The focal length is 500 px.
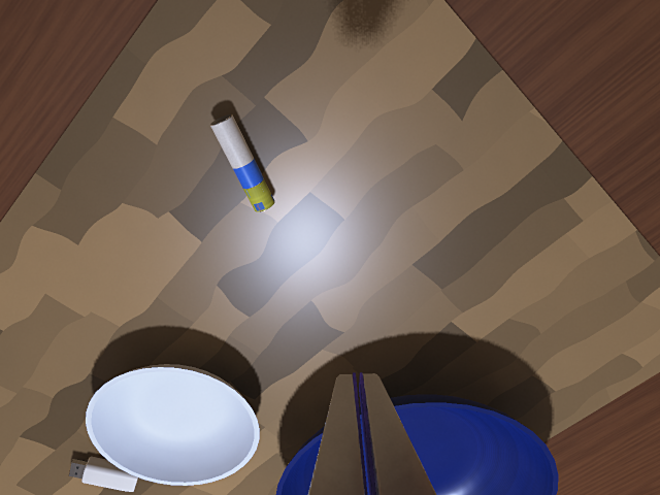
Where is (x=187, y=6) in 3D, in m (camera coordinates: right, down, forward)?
(-0.056, -0.094, 0.198)

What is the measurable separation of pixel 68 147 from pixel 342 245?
0.438 feet

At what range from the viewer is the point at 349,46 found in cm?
20.7

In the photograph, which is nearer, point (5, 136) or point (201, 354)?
point (5, 136)

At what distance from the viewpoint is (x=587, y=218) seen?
249 mm

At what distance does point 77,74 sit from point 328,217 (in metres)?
0.12

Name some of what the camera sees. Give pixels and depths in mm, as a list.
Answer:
- bowl (172, 425): 307 mm
- battery (242, 162): 219 mm
- plug (102, 474): 319 mm

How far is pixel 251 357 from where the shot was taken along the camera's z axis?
28.7 cm

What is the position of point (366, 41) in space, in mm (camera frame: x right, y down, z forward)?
(15, -84, 206)

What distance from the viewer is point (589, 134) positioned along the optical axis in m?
0.23

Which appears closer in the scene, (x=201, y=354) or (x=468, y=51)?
(x=468, y=51)

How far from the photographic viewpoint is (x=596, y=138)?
230 millimetres

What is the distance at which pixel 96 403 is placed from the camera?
0.898ft

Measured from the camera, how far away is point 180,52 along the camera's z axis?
0.21m

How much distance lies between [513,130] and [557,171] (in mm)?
32

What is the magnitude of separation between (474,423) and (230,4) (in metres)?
0.26

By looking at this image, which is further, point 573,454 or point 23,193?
point 573,454

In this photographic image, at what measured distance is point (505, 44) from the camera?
20.9 centimetres
